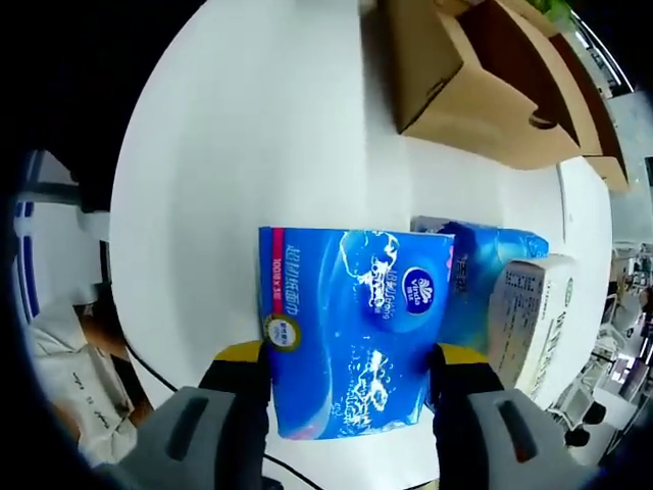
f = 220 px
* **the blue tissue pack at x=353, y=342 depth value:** 9.2 cm
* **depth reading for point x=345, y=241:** 9.1 cm
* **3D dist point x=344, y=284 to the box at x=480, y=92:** 12.5 cm
